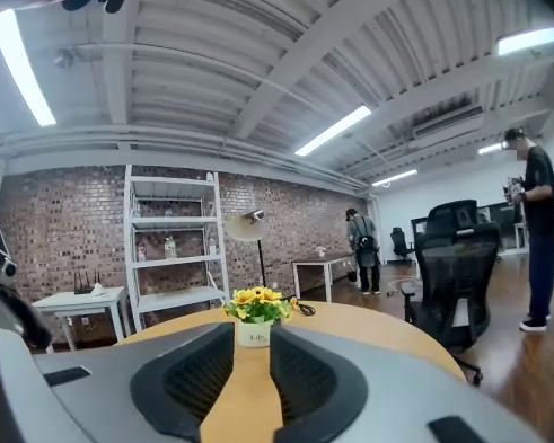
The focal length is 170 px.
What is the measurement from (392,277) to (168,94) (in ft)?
17.24

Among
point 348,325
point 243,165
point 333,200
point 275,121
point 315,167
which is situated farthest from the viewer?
point 333,200

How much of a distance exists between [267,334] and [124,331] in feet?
7.49

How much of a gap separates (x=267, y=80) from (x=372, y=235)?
2.79m

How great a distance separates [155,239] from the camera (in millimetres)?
1869

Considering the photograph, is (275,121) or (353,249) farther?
(353,249)

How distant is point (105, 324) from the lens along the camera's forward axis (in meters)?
1.22

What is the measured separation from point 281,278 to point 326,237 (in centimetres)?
170.8

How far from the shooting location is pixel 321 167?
11.768ft

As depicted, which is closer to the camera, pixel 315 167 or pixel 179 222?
pixel 179 222

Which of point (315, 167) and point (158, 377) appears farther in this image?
point (315, 167)

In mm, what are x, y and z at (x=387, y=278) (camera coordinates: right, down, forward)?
(2572, 1252, 3512)

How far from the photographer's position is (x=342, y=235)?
4.62m

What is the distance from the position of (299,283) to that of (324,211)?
1930 mm

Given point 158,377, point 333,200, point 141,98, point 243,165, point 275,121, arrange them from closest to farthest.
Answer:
point 158,377 → point 141,98 → point 275,121 → point 243,165 → point 333,200

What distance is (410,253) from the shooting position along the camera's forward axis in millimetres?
4418

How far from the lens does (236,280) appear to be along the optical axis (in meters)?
2.48

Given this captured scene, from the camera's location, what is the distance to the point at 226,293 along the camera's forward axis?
171.9 cm

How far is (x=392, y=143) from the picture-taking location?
3444 millimetres

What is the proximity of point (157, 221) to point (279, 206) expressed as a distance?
2290 millimetres

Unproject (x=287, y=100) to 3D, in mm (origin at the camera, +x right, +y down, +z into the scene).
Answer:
(185, -1719, 2212)

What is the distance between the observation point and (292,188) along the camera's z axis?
12.141 ft

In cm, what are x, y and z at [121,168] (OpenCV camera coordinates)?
(-209.8, -79.9, 174.4)
